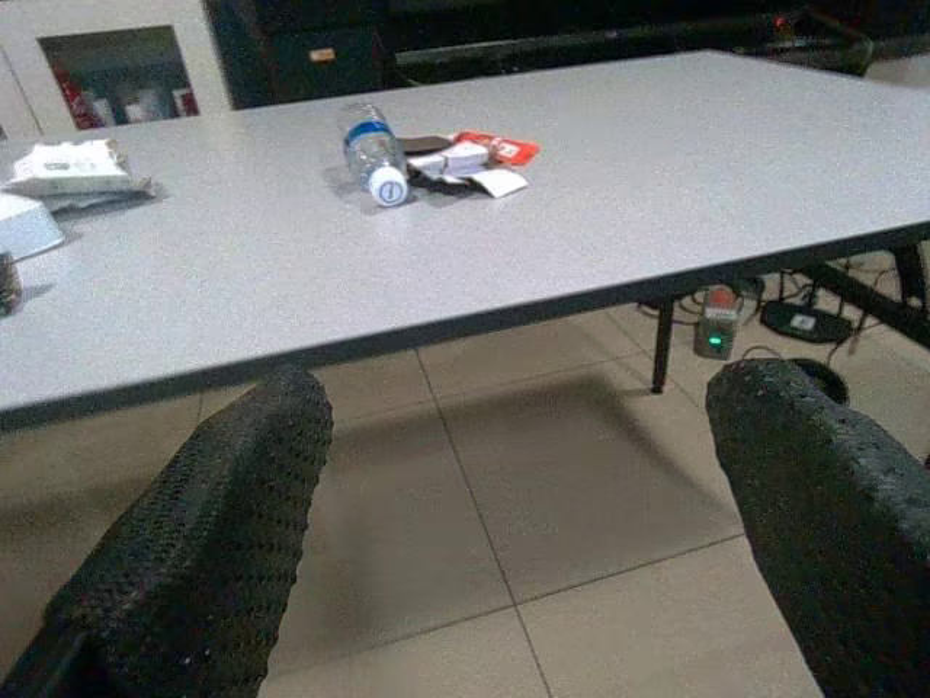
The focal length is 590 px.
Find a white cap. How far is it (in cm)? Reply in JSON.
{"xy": [385, 182], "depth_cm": 49.6}
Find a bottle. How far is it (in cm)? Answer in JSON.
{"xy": [372, 151], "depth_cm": 52.9}
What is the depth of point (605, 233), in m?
0.443
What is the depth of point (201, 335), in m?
0.360
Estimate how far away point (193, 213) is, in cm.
53.4
